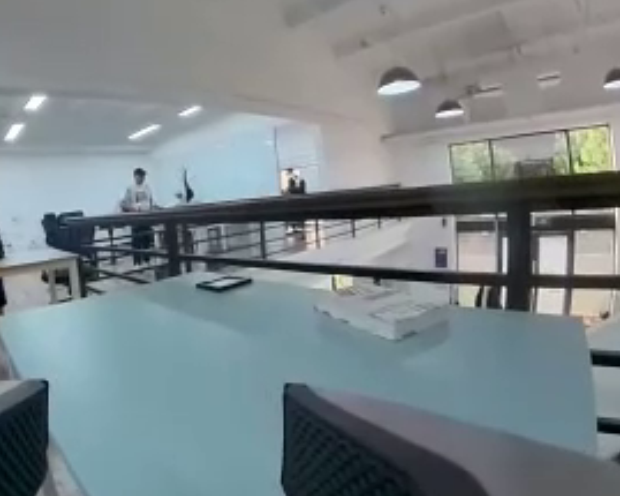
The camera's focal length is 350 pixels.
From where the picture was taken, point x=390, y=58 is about 5746 millimetres away.
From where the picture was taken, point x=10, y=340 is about 578 millimetres away.
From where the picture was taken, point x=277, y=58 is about 4393 millimetres away.
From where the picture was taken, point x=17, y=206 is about 3971 millimetres away.
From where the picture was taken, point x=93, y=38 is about 2319 millimetres away.
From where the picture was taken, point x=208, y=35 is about 3418 millimetres away.
